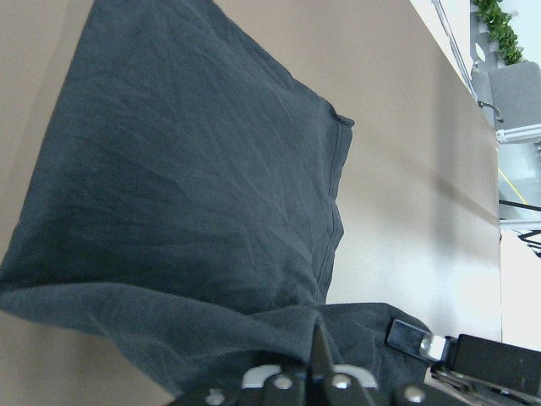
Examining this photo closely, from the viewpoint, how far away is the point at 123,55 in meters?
0.313

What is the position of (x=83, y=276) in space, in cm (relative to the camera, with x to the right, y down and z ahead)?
(-13.1, 5.0, 27.5)

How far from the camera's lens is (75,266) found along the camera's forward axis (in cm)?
27.2

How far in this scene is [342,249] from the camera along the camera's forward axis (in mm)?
527

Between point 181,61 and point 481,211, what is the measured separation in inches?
40.81

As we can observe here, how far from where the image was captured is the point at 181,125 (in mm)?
349

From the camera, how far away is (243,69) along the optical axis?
0.418 meters

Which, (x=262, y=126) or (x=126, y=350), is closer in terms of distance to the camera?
(x=126, y=350)

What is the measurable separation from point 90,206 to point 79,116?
0.066 meters

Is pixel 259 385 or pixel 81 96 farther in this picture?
pixel 81 96

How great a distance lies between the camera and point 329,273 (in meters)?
0.492

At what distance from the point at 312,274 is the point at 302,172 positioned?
122 mm

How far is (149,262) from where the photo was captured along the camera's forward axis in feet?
1.019

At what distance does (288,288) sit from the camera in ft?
1.377

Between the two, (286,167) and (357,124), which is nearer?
(286,167)

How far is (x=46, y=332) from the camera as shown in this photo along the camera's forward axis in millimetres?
260

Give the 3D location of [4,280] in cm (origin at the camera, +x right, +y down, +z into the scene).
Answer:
(-16.6, 4.7, 24.4)

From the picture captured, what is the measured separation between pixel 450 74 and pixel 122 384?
1.050 m

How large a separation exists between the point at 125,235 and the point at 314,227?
0.791 ft

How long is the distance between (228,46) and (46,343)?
31.2 cm

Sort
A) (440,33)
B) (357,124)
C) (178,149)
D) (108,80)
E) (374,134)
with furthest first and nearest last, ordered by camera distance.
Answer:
(440,33) → (374,134) → (357,124) → (178,149) → (108,80)

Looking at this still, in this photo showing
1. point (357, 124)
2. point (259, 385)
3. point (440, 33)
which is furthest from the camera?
point (440, 33)

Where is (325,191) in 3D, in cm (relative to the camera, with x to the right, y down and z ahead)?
(6.9, -1.7, 50.5)
